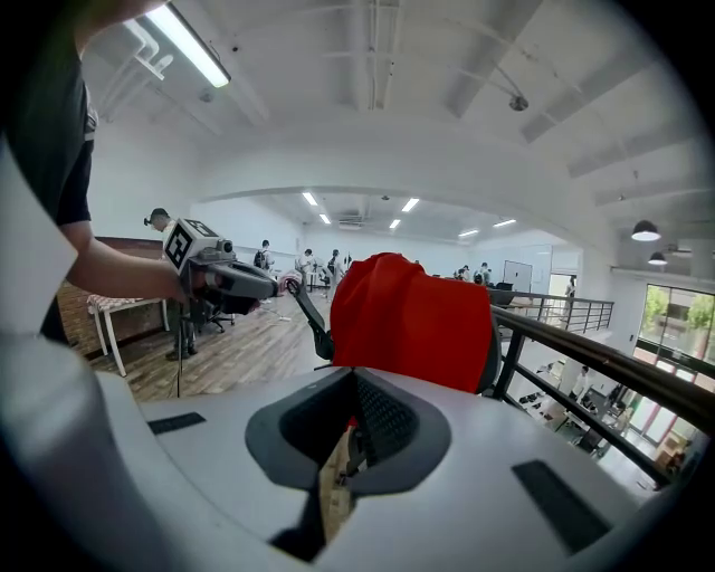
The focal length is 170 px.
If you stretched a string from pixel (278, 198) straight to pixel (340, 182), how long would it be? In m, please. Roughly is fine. 3.5
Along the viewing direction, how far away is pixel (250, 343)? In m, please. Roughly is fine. 2.2
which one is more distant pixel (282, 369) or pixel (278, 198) pixel (278, 198)
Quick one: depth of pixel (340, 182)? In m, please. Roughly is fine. 2.0
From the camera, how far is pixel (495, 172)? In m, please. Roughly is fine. 2.0
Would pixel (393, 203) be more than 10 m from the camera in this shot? No
